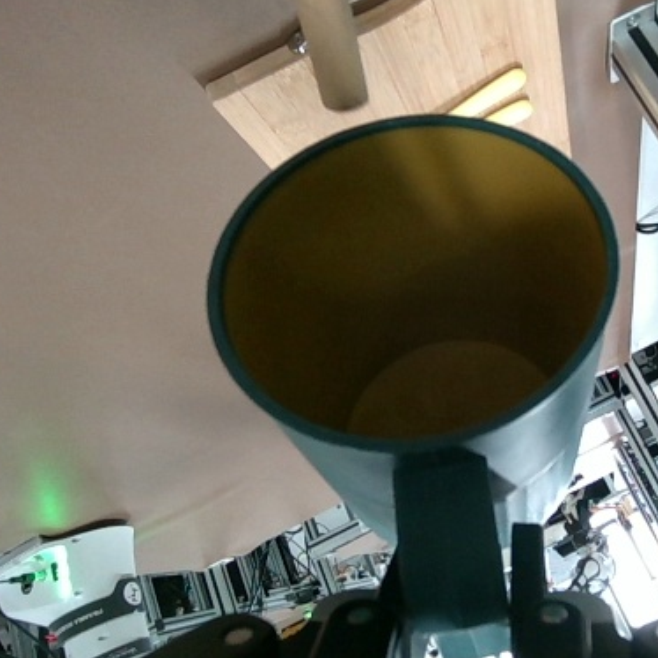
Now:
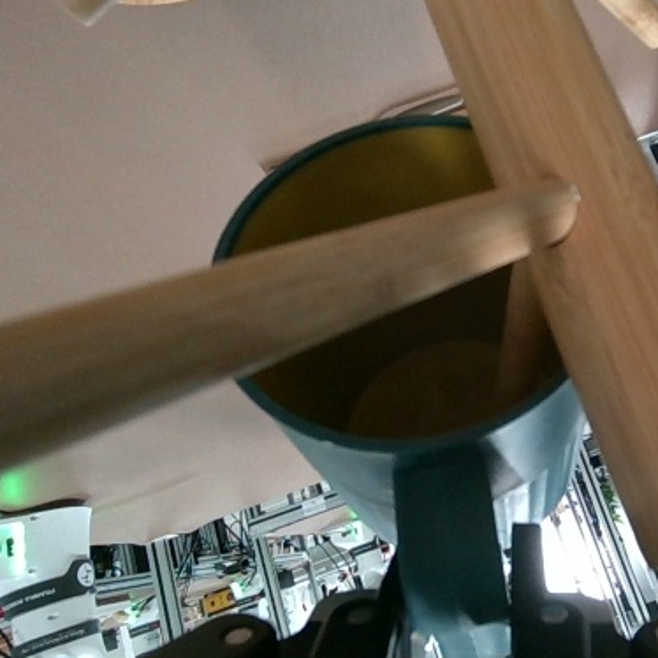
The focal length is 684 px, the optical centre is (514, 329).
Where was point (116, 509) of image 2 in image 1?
[162, 528]
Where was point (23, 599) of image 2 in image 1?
[73, 621]
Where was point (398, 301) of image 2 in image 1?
moved
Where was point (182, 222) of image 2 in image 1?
[128, 159]
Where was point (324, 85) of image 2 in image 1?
out of view
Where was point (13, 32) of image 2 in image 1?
out of view
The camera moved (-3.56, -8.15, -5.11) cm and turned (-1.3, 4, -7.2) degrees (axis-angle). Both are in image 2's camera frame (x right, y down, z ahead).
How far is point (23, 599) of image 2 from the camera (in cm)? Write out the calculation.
Match in image 1: (73, 621)
Lens distortion: small
Corrected for the turn = (73, 621) rotated by (1.3, -4, 7.2) degrees = (-28, 554)
Parallax in x = -28 - 23 = -51 px
Pixels from centre = -28 - 514 = -542 px
Depth = (focal length × move right - pixels from centre × move ahead) / parallax = (684 × (-3.56) - (-542) × (-5.11)) / (-51) = (-2435.04 - 2769.62) / (-51) = -5204.66 / (-51) = 102.1 cm
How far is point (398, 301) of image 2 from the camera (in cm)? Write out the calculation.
Match in image 1: it moved, so can't triangulate
Depth ≈ 7.8 cm
